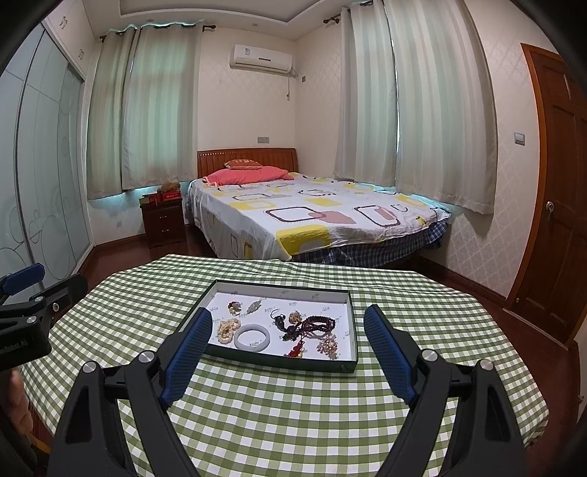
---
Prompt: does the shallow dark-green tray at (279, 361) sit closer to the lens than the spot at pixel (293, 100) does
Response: yes

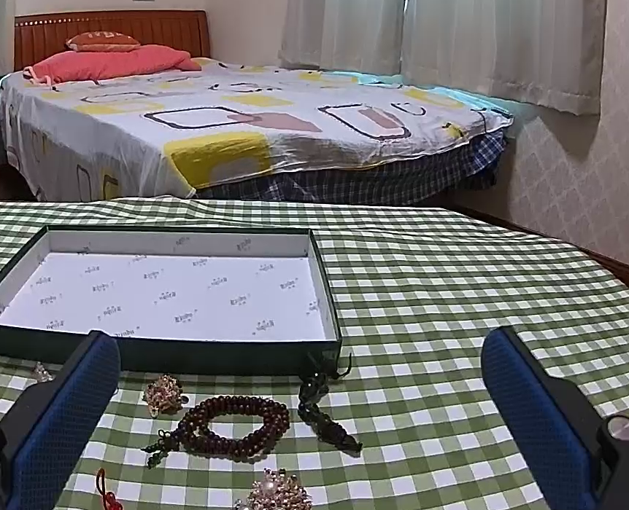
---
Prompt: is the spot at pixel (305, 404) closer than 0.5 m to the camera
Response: yes

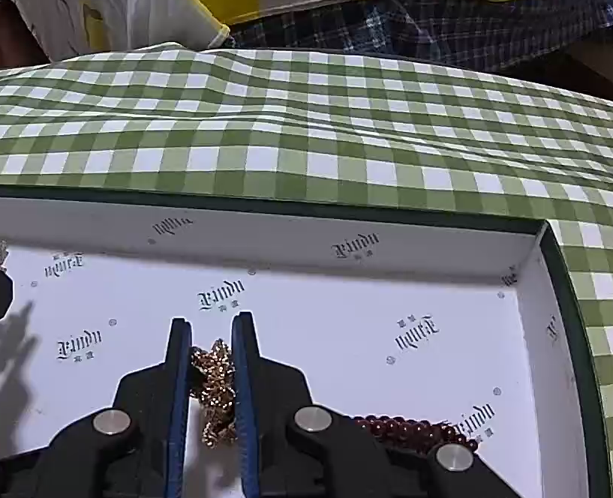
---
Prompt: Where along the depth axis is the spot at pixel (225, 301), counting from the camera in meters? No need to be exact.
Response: Depth: 0.2 m.

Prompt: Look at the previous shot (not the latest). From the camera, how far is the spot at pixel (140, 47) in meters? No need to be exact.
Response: Its depth is about 2.2 m.

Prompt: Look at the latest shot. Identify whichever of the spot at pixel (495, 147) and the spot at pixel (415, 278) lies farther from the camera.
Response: The spot at pixel (495, 147) is further away.

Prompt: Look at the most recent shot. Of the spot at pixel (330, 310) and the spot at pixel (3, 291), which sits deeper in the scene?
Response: The spot at pixel (330, 310), by depth.

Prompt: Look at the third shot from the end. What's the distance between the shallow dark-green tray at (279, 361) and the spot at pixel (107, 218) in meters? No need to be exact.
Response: Roughly 2.7 m in a straight line.

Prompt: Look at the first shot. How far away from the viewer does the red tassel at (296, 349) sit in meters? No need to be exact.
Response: It's roughly 0.4 m from the lens.

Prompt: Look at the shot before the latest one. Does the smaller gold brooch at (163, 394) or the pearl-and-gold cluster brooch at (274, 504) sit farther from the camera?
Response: My answer is the smaller gold brooch.

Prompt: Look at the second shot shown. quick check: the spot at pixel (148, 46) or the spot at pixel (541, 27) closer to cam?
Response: The spot at pixel (541, 27) is nearer.

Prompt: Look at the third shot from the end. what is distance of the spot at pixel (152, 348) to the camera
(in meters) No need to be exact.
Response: Around 0.4 m.

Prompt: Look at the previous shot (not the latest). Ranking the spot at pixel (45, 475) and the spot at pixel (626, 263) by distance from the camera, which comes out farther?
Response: It would be the spot at pixel (626, 263).

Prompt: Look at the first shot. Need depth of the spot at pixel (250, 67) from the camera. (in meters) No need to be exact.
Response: Roughly 2.2 m.

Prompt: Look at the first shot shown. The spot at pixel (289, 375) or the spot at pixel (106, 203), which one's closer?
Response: The spot at pixel (289, 375) sits closer.

